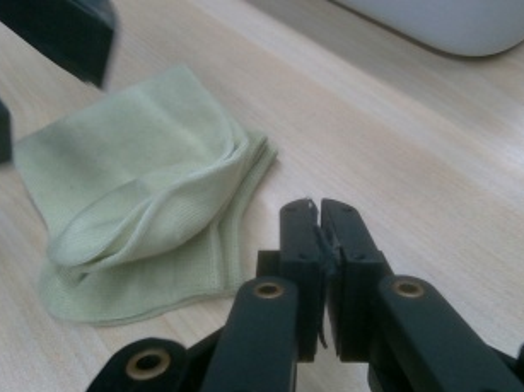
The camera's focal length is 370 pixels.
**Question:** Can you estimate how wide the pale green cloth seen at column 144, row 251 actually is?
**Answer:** Around 9.7 cm

